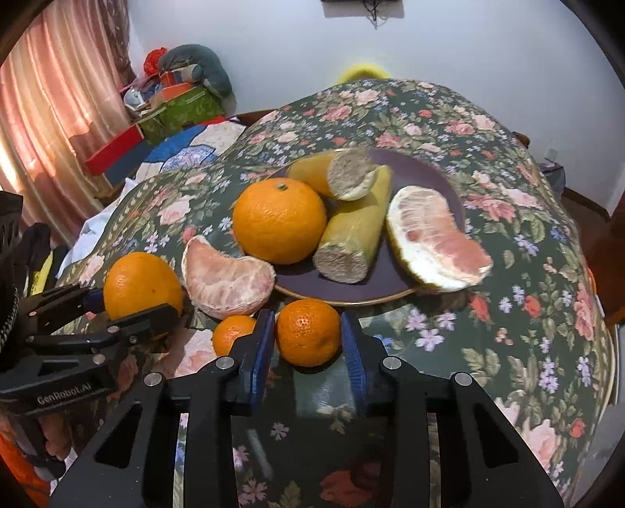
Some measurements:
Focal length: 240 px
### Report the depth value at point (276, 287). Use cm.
15.2 cm or so.

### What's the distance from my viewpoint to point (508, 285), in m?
It's 0.133 m away.

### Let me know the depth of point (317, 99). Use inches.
I'd say 18.9 in.

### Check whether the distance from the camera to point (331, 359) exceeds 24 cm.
No

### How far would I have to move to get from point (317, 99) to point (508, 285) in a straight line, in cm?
54.1 cm

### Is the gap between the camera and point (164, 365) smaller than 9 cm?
No

